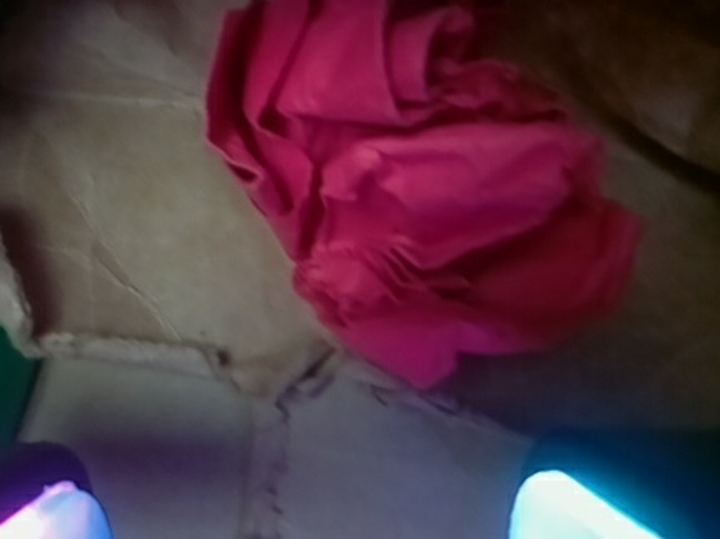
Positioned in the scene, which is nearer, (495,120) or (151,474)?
(495,120)

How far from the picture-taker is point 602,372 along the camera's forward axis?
9.0cm

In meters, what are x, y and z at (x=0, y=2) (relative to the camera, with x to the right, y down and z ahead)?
(-0.065, -0.050, 0.092)

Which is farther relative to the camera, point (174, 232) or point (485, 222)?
point (174, 232)

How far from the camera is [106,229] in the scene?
0.094 m

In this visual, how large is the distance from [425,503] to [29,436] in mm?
70

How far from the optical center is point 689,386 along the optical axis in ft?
0.299

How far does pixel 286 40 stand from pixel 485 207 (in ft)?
0.100

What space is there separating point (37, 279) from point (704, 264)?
4.42 inches

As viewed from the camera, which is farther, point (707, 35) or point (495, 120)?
point (707, 35)

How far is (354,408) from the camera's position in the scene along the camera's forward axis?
0.304ft

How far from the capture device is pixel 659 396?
9.0cm

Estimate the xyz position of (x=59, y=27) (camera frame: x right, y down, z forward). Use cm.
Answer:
(-5.6, -4.6, 9.7)

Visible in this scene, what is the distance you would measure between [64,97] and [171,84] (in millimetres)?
21

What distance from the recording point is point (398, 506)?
0.090 metres

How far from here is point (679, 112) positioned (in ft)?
0.312

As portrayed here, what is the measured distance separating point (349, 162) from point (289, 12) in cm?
2.0

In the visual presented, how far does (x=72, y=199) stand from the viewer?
3.72 inches

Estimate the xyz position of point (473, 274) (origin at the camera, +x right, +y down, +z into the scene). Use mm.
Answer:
(15, 1, 73)

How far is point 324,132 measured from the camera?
69 millimetres
